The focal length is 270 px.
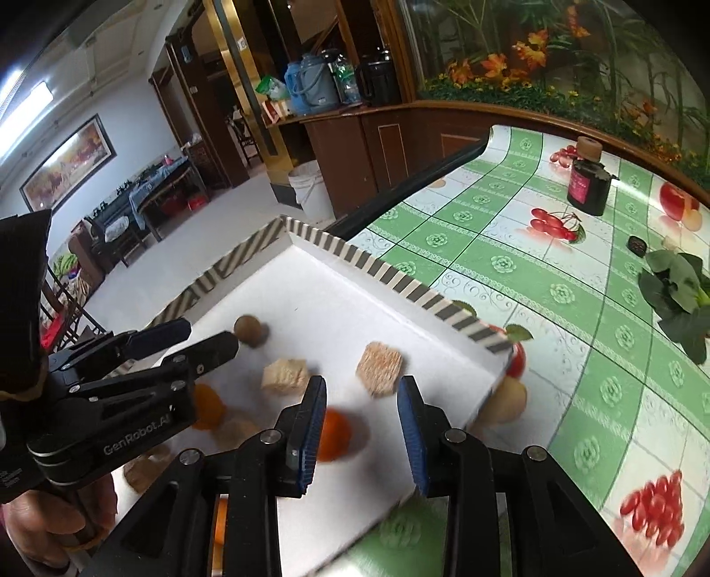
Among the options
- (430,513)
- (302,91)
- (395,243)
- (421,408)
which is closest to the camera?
(421,408)

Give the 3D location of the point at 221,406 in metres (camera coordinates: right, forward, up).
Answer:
(-0.092, 0.163, -0.061)

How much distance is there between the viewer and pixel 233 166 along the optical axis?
293.1 cm

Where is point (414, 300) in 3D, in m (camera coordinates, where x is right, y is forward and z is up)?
(0.036, 0.172, 0.010)

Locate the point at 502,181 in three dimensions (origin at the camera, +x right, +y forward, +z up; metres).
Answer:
(0.199, 0.302, 0.183)

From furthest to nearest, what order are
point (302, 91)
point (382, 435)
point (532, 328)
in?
1. point (302, 91)
2. point (532, 328)
3. point (382, 435)

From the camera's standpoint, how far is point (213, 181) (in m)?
3.064

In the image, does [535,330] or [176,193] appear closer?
[535,330]

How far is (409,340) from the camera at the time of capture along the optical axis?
0.179m

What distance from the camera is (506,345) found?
13.0 cm

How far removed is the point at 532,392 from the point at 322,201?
1.794 metres

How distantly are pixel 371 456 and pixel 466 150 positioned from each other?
46.5cm

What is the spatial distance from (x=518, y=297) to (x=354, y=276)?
130mm

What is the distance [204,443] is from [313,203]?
5.840 feet

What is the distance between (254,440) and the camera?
7.4 centimetres

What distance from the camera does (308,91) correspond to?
1011mm

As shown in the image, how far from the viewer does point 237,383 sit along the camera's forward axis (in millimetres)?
184

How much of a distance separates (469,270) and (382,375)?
0.125 meters

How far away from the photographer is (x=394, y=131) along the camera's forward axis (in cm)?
107.3

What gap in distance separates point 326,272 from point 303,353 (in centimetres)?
7.7

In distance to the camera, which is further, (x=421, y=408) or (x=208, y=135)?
(x=208, y=135)

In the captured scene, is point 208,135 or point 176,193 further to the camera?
point 176,193

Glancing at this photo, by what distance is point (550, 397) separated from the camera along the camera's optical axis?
135mm
